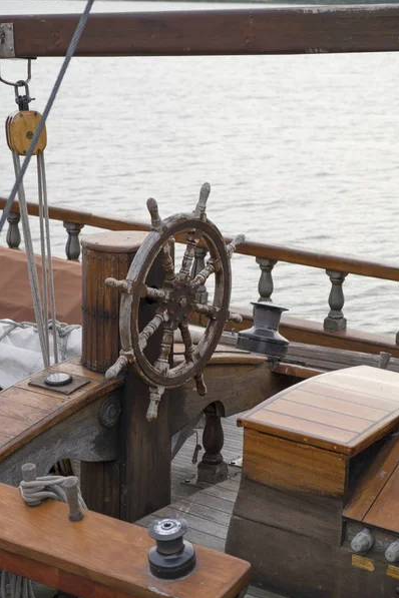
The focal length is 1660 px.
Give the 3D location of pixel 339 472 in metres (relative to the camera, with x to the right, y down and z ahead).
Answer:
(0.39, 0.48, 4.59)

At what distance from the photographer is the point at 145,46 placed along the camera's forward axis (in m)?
5.42

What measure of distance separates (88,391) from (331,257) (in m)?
3.65

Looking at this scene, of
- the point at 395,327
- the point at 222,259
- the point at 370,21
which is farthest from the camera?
the point at 395,327

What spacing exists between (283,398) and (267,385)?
1.58 m

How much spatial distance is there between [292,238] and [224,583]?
20236 mm

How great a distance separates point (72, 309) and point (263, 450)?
10.2 ft

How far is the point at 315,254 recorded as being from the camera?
28.5ft

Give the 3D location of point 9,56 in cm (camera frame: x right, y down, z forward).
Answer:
(-67, -85, 582)

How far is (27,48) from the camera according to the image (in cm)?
579

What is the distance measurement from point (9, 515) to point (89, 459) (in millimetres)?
1286

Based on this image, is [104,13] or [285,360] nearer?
[104,13]

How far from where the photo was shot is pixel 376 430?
4.75 m

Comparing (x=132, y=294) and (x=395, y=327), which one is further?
(x=395, y=327)

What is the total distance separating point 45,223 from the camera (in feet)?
18.9

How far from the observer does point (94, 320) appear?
5.42 metres

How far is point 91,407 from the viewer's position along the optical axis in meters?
5.28

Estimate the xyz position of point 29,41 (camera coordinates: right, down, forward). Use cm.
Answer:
(-59, -90, 578)

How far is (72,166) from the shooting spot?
33622 millimetres

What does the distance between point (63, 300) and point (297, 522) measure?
3.41 m

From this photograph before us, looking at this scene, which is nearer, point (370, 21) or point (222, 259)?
point (370, 21)

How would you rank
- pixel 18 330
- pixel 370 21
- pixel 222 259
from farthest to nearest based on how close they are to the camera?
pixel 18 330 > pixel 222 259 > pixel 370 21

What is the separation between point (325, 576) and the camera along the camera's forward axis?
4676mm
